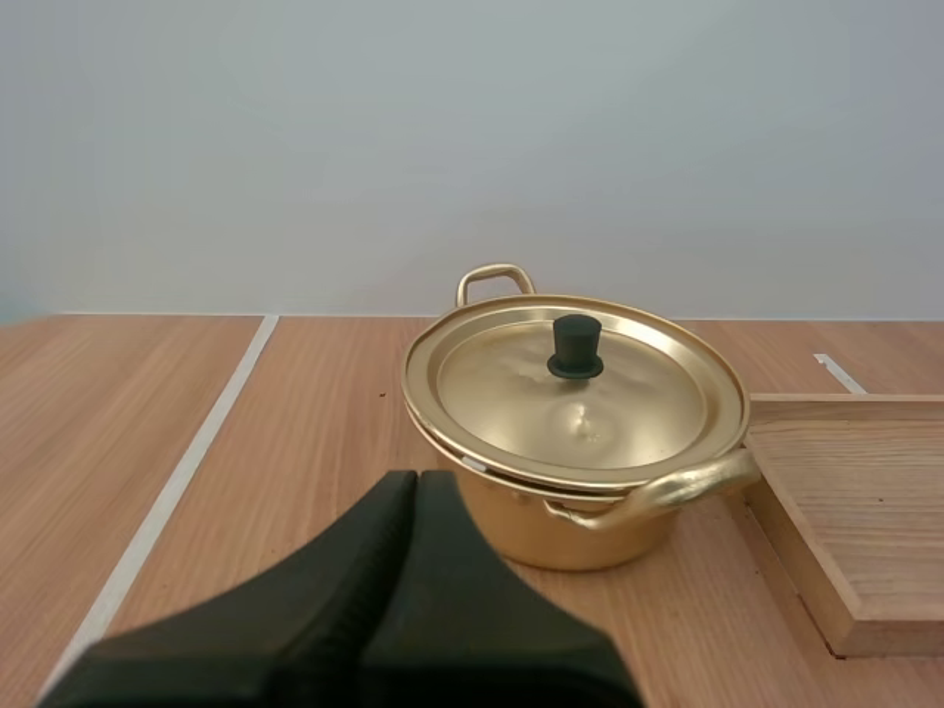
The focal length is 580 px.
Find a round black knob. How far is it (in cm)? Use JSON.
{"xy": [575, 360], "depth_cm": 27.6}
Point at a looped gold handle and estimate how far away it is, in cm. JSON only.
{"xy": [732, 471], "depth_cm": 20.2}
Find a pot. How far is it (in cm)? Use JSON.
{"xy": [581, 416], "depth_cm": 25.8}
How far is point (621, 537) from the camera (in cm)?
25.1
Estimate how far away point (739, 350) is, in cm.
46.0
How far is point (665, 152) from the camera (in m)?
0.429
